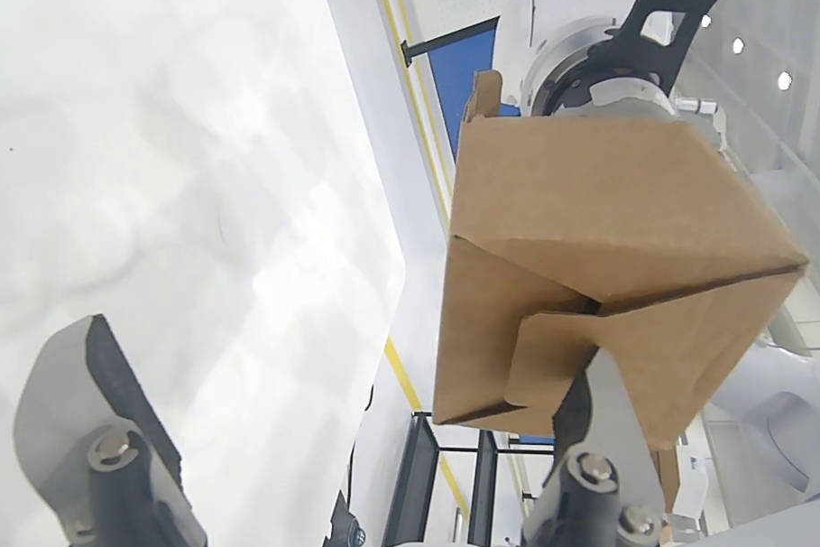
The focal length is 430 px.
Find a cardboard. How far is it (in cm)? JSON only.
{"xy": [622, 236], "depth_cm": 9.7}
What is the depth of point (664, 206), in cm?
10.5
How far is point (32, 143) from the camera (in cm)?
19.8
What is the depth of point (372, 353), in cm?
57.2
